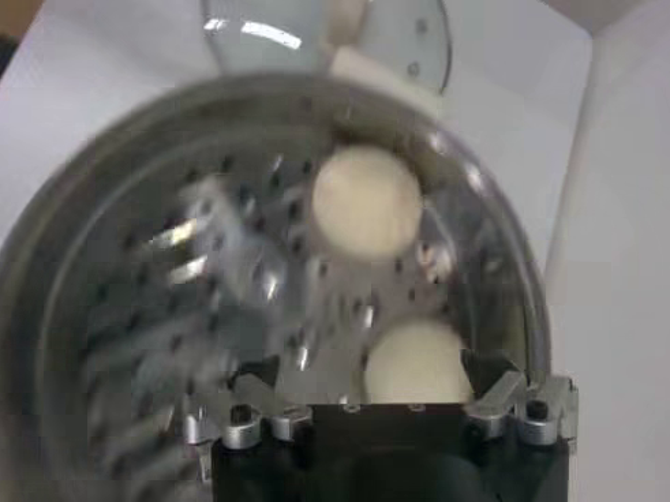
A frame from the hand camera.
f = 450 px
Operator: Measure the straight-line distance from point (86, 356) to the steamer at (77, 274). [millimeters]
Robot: Just about 47 mm.
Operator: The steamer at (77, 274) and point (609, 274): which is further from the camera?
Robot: Point (609, 274) is further.
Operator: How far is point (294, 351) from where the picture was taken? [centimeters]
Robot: Close to 29.7 cm.
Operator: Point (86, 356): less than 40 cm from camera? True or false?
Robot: true
